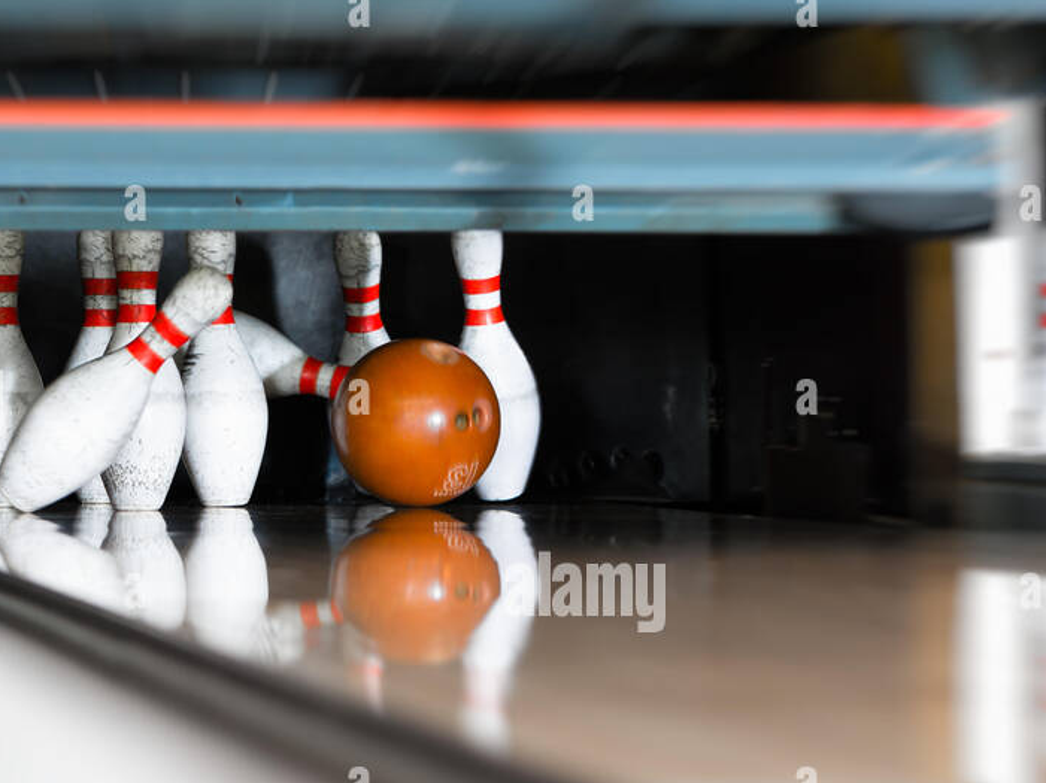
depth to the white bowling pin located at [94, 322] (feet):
13.2
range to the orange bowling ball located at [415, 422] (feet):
11.9
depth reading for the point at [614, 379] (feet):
13.5
